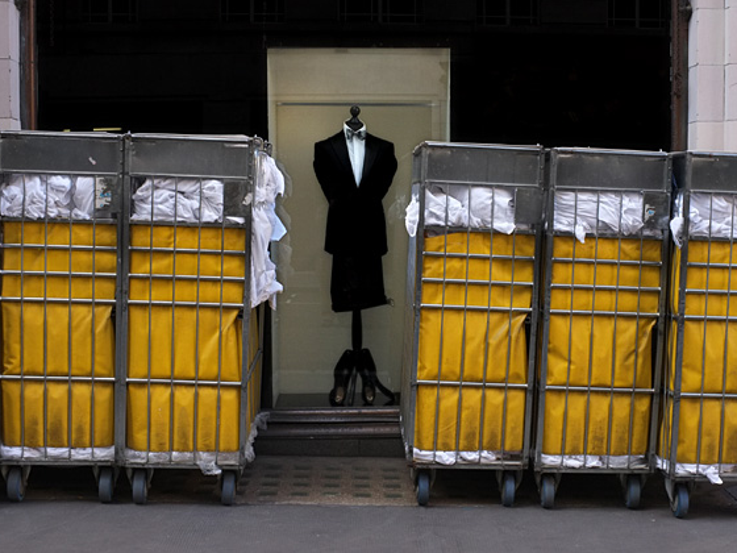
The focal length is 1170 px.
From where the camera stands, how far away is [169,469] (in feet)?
27.2

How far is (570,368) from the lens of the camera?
7399 millimetres

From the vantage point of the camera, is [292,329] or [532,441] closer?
[532,441]

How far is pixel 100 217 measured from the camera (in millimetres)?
7207

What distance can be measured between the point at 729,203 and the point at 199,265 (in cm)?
332

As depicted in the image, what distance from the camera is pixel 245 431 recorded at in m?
7.41

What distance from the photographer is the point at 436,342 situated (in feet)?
24.3

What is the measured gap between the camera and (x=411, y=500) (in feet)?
25.7

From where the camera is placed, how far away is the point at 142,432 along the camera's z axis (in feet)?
24.1

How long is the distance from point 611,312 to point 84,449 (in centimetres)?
342

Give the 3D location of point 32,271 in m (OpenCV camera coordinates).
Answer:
(-2.07, -0.03, 7.26)

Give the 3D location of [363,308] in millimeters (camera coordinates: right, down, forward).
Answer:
(-37, 264, 9566)

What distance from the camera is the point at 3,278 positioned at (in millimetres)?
7311

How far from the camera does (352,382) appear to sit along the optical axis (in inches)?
379

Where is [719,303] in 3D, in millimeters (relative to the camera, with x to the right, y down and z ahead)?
(2203, 170, 7266)

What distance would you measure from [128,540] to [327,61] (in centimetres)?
453

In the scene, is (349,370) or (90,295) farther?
(349,370)

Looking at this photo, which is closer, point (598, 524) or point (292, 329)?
point (598, 524)

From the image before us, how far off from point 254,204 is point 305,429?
2434 millimetres

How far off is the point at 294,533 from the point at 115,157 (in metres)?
2.54

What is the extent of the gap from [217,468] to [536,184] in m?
2.67
